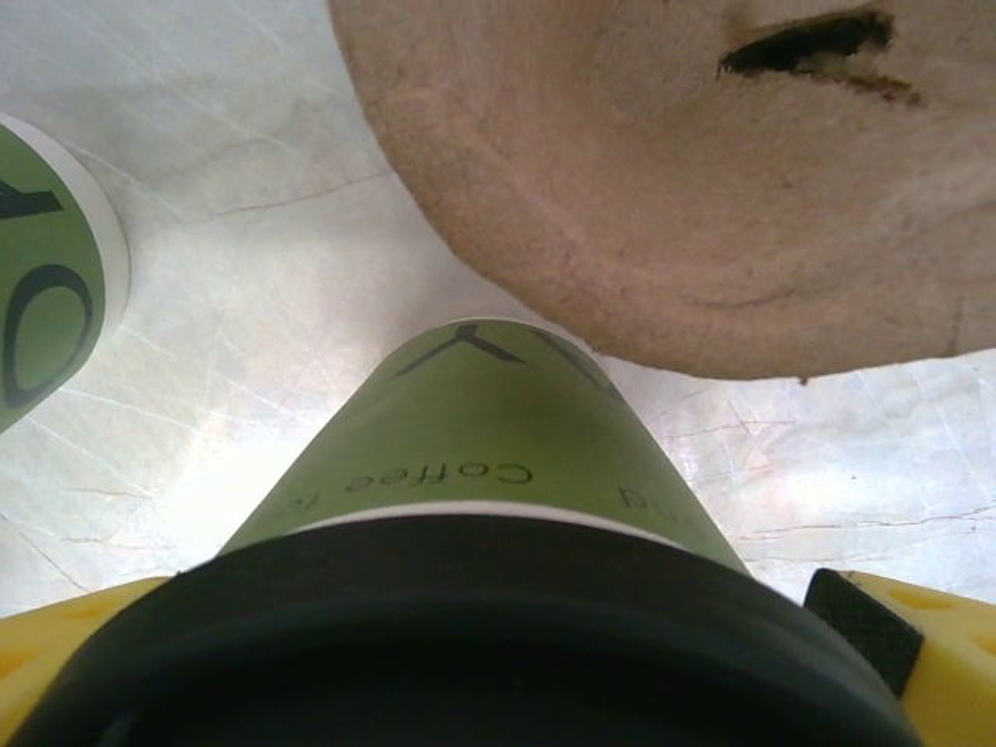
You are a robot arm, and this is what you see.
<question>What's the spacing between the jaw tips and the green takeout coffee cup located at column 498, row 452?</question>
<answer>0.031 meters</answer>
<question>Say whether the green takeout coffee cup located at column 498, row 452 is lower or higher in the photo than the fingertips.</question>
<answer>higher</answer>
